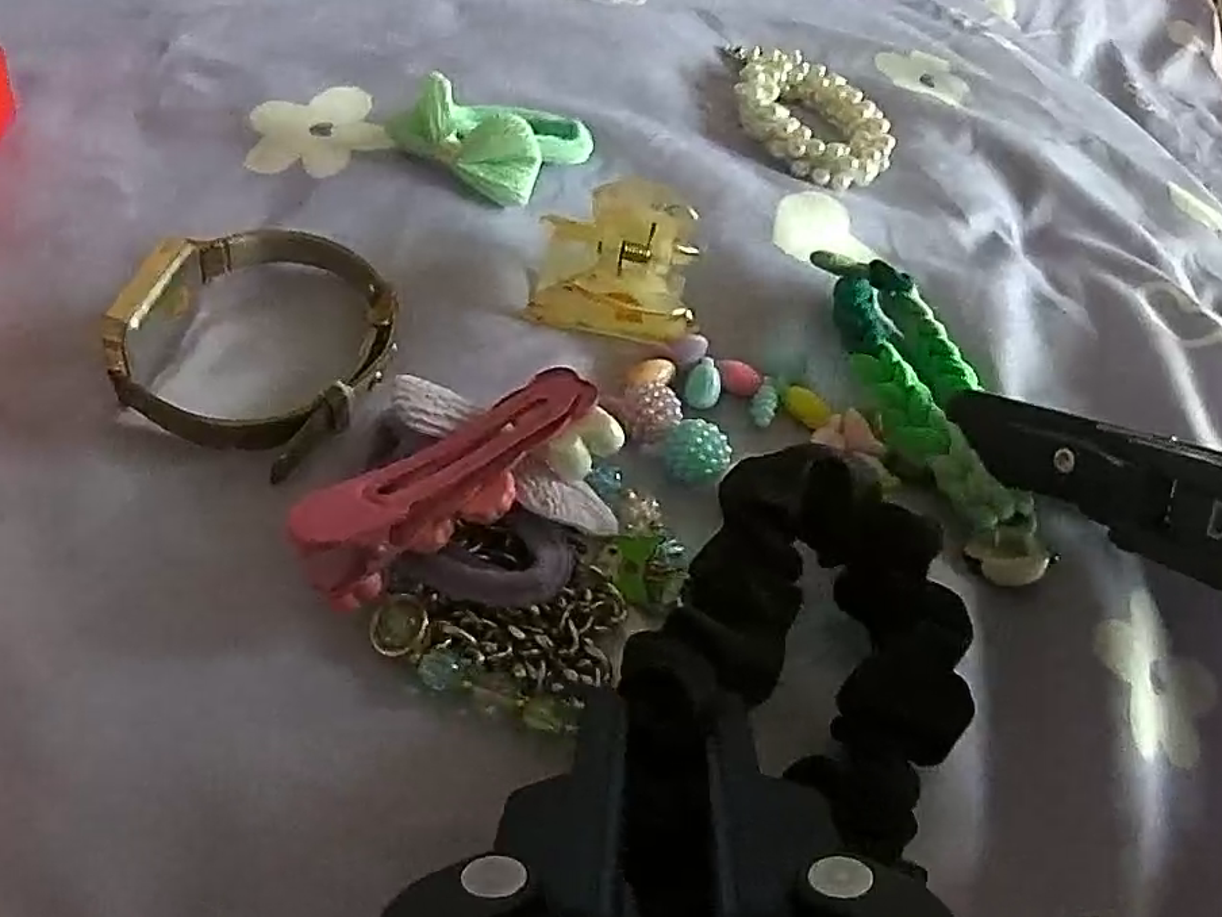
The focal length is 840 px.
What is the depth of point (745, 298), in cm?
20.6
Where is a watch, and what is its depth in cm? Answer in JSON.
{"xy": [154, 309], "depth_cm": 14.8}
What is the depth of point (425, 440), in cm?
14.3
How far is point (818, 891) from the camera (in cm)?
7.4
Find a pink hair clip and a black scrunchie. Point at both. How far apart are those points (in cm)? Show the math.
Pink hair clip: at (349, 528), depth: about 12.6 cm
Black scrunchie: at (905, 705), depth: about 12.5 cm
Difference across the image: about 9.2 cm
Depth difference = 12.6 - 12.5 = 0.1 cm
Straight-line distance = sqrt(difference across the image^2 + depth difference^2) = sqrt(9.2^2 + 0.1^2) = 9.2 cm
